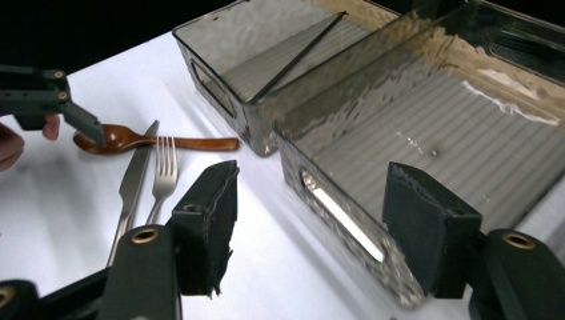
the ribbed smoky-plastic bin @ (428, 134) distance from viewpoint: 29 centimetres
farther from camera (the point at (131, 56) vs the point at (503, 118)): the point at (131, 56)
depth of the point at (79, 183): 30 centimetres
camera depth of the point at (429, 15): 31 centimetres
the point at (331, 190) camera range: 19 centimetres
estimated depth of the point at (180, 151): 31 centimetres
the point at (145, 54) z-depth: 43 centimetres
